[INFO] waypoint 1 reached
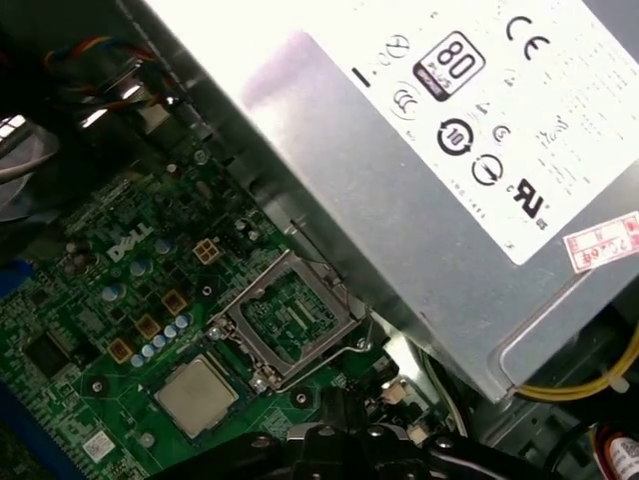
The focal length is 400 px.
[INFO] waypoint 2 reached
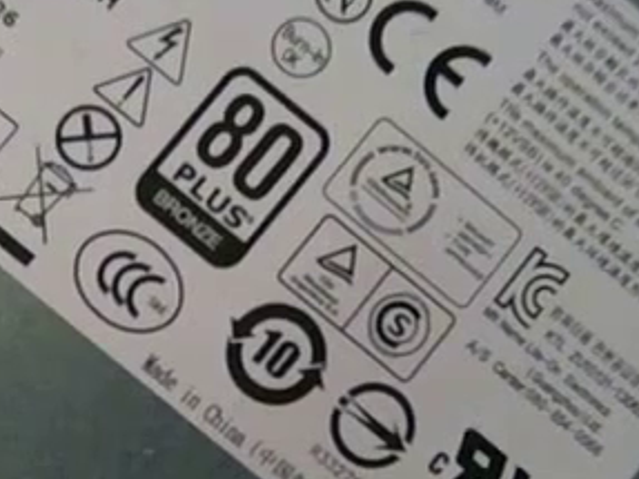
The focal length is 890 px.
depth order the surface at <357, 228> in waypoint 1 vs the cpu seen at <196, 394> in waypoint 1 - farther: the cpu seen at <196, 394> in waypoint 1
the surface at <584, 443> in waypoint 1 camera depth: 0.21 meters
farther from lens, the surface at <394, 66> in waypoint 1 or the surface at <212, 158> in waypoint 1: the surface at <212, 158> in waypoint 1
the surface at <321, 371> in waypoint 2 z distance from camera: 0.06 meters
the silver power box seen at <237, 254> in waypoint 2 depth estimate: 0.06 meters
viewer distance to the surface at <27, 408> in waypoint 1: 0.20 meters
